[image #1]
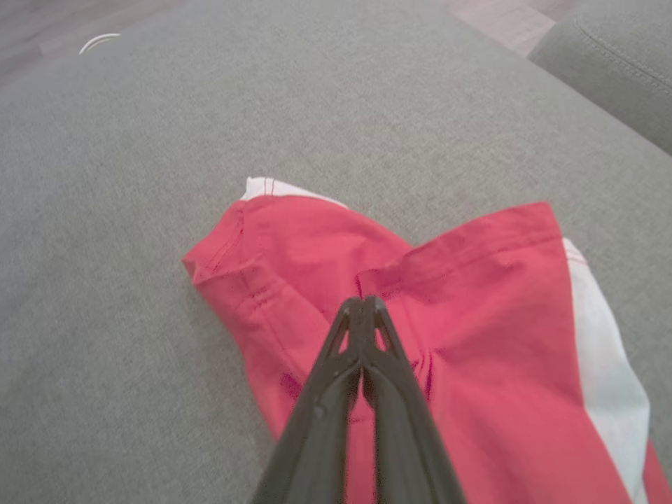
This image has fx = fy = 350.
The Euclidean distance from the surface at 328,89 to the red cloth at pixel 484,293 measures 0.202 meters.
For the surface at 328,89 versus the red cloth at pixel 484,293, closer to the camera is the red cloth at pixel 484,293.
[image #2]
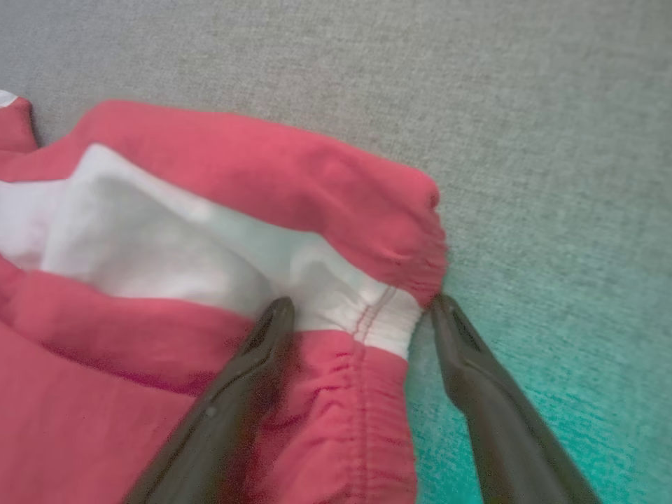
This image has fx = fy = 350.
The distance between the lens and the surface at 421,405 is 0.097 meters.
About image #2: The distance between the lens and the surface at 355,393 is 0.086 meters.
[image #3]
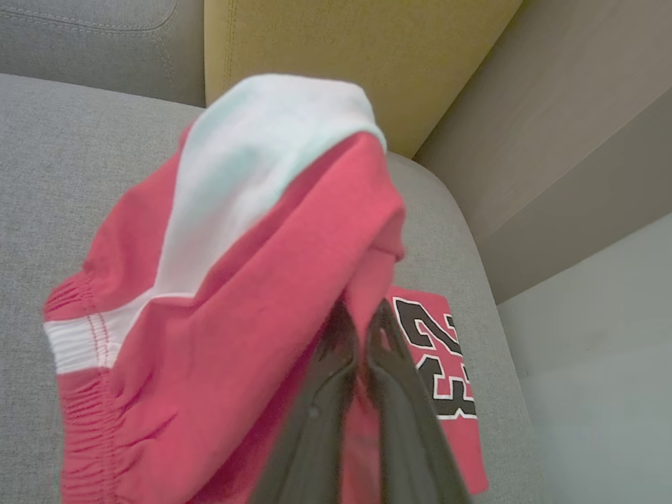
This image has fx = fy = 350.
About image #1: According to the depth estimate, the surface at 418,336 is 0.143 meters from the camera.
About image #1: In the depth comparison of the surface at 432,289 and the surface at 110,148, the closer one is the surface at 432,289.
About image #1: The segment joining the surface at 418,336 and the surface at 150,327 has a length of 0.143 meters.
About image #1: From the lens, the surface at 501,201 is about 0.202 meters away.
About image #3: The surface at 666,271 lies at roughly 0.359 meters from the camera.
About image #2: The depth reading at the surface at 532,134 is 0.098 meters.
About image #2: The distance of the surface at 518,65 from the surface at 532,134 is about 0.023 meters.
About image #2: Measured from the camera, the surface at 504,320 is 0.092 meters away.
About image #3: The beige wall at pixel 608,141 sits 0.296 meters from the camera.
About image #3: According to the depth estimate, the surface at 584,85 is 0.316 meters from the camera.
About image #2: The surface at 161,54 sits 0.175 meters from the camera.
